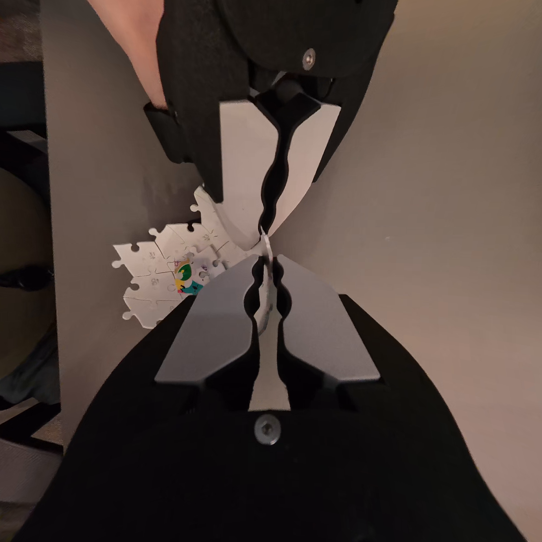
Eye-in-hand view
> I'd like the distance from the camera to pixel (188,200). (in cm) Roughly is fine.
Around 19 cm.
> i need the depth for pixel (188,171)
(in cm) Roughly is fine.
Around 19 cm.
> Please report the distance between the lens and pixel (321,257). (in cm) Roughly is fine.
Around 18 cm.
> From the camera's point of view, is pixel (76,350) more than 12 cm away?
Yes.
